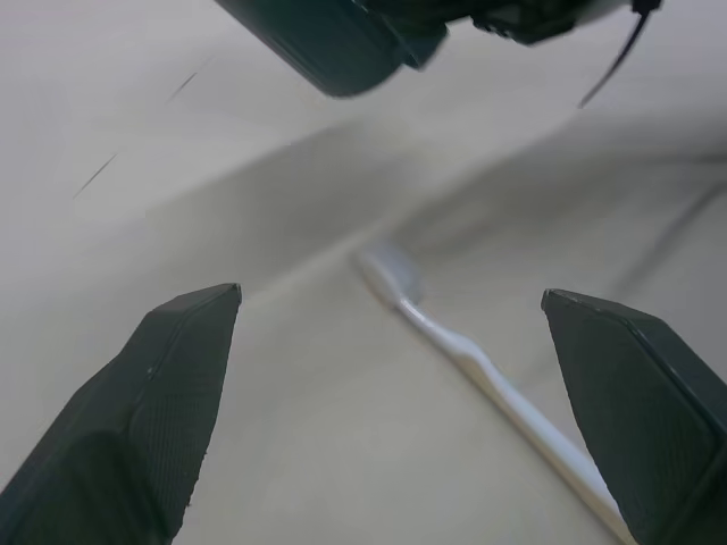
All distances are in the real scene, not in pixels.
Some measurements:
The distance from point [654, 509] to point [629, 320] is 2.8 cm.
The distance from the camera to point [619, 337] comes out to 7.4 cm.
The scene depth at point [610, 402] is 7.6 cm.
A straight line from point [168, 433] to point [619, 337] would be 7.3 cm long.
